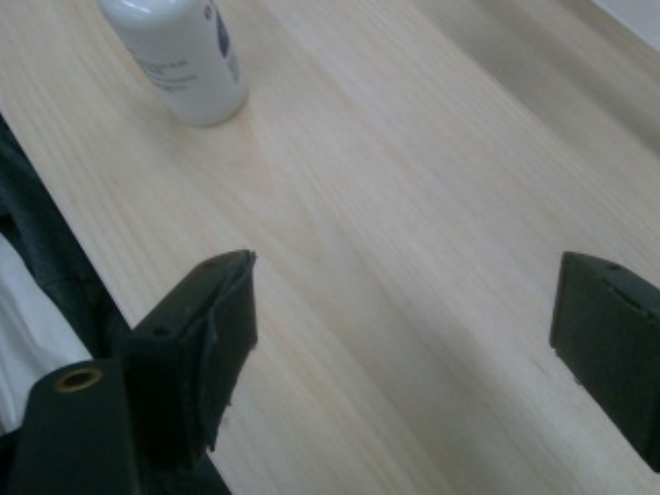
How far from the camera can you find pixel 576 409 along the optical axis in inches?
5.10

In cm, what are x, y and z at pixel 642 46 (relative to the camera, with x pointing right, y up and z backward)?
(12.2, 7.8, -16.5)

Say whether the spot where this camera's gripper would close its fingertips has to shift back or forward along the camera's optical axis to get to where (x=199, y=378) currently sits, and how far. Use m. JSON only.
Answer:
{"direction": "back", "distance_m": 0.041}

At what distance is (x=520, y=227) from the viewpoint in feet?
0.485

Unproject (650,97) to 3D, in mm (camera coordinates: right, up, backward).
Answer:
(120, 56, -158)

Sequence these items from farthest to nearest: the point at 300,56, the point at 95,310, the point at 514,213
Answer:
the point at 95,310, the point at 300,56, the point at 514,213

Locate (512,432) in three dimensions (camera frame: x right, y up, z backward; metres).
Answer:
(0.054, -0.055, -0.130)

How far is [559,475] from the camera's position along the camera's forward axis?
0.125 metres

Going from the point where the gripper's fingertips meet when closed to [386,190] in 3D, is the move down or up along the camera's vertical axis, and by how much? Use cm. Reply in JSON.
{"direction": "up", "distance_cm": 2.6}

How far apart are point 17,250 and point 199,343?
23.3cm

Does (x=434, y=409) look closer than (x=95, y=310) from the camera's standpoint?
Yes

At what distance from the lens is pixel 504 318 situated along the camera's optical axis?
0.458ft

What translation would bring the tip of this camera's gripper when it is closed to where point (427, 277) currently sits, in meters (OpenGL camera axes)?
(0.015, -0.003, -0.035)

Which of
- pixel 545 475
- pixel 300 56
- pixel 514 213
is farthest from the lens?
pixel 300 56

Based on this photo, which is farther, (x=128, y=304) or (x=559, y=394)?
(x=128, y=304)

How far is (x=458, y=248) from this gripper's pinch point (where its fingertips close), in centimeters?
4.5

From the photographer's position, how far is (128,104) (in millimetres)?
179

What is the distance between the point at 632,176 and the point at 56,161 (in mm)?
209

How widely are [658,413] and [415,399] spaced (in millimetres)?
77

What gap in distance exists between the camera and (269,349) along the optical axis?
0.145 m

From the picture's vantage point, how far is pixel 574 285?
0.087 m

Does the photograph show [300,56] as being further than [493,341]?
Yes

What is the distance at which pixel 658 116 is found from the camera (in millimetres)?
155

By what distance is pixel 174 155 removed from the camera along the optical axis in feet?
0.557

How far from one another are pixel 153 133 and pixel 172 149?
0.011 meters

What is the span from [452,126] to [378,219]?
0.046 meters

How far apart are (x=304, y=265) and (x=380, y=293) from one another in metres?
0.027
